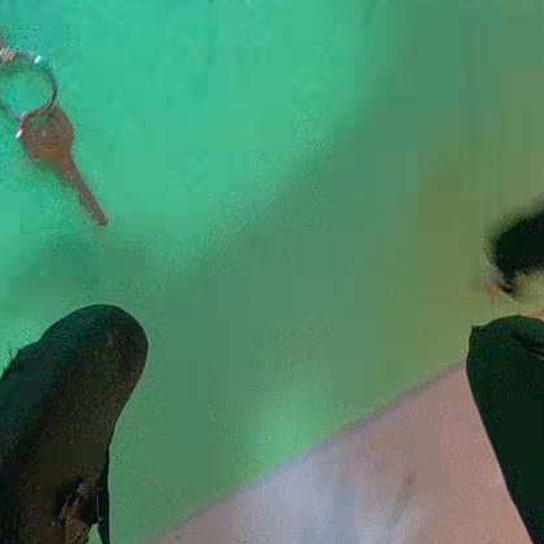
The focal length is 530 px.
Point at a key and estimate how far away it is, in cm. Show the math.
Position in the image: (47, 134)
Edges: (33, 111), (99, 224)
Size in the image = sqrt((99 - 33)**2 + (224 - 111)**2) = 131 px
Real size ~ 5.0 cm
Depth = focal length * real size / size in the image = 530 * 5.0 / 131 = 20.2 cm
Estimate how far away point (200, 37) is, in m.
0.208
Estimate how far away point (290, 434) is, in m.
0.358
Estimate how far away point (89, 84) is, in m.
0.196
